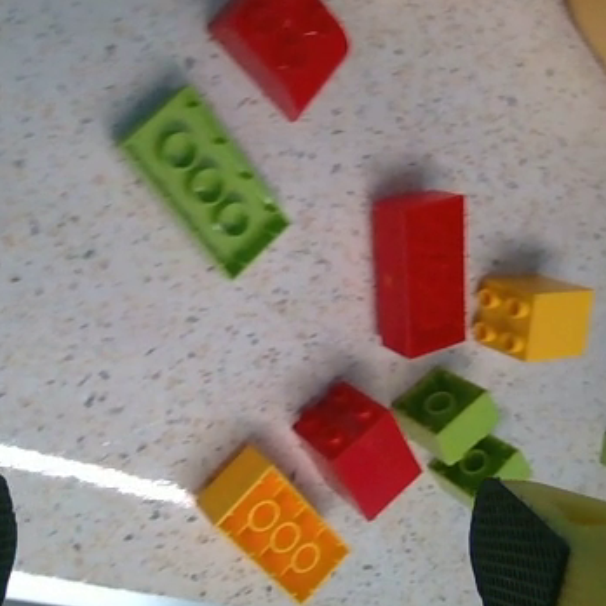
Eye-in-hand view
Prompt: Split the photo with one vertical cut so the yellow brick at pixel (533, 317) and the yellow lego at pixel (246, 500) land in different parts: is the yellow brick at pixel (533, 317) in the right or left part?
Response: right

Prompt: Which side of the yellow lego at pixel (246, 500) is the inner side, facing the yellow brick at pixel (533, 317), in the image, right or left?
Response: right

